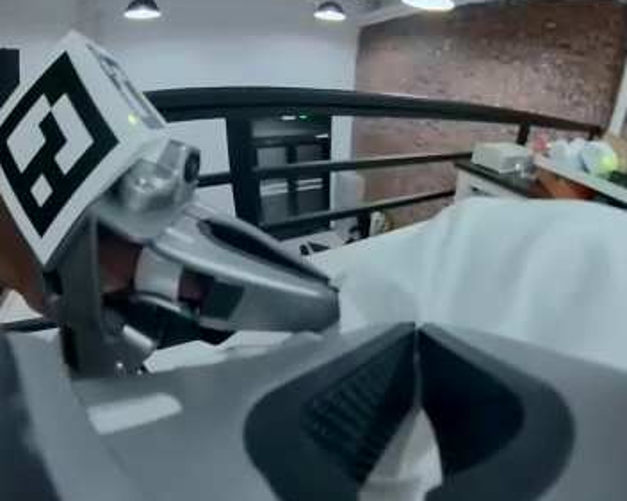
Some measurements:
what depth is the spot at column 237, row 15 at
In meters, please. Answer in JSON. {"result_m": 4.11}
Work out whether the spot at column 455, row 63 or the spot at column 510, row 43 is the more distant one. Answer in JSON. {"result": "spot at column 455, row 63"}
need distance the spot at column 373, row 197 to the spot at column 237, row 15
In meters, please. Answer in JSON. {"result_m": 4.69}
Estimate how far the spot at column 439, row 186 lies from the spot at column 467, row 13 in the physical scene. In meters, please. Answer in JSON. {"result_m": 2.70}
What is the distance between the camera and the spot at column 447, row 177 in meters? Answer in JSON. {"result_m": 3.58}
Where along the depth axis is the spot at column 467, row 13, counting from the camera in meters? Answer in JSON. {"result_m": 2.34}
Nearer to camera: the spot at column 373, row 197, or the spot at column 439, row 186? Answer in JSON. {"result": "spot at column 439, row 186"}
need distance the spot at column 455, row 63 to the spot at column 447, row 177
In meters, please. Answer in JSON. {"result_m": 1.75}
